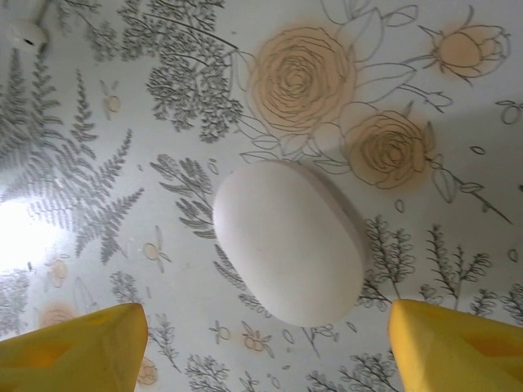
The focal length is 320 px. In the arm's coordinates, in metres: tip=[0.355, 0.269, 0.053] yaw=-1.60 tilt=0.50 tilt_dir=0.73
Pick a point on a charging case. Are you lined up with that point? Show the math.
Charging case: at (290, 245)
Spot straight below the gripper: (289, 288)
Error right in the image ≈ 0.001 m
Error up in the image ≈ 0.016 m
Image right, in the arm's axes = (cos(yaw), sin(yaw)) = (cos(-1.60), sin(-1.60)) = (-0.029, -1.000)
Image up, in the arm's axes = (-sin(yaw), cos(yaw)) = (1.000, -0.029)
Move = error right × image right + error up × image up = 0.001 × (-0.029, -1.000) + 0.016 × (1.000, -0.029) = (0.016, -0.001) m
Target = tip + move = (0.355, 0.269) + (0.016, -0.001) = (0.371, 0.268) m
Distance to move = √(0.016² + (-0.001)²) = 0.016 m
Lined up (within 0.02 m)? 0.016 < 0.02, so yes
